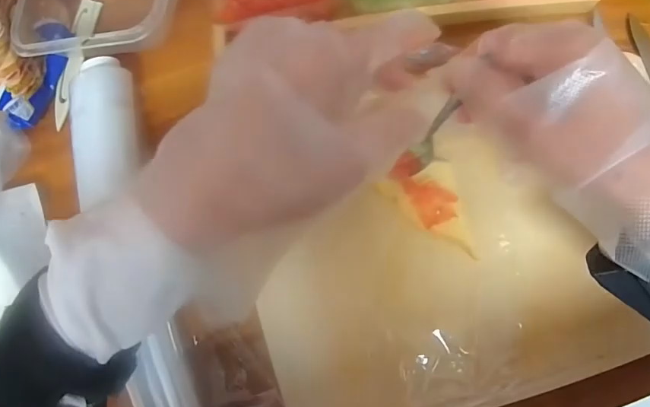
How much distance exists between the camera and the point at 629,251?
0.176m

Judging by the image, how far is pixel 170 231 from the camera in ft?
0.531

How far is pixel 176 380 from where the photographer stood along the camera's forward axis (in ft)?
0.976

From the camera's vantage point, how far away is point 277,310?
31.2 centimetres

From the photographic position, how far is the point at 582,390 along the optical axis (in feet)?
0.965

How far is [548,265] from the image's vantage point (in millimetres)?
299
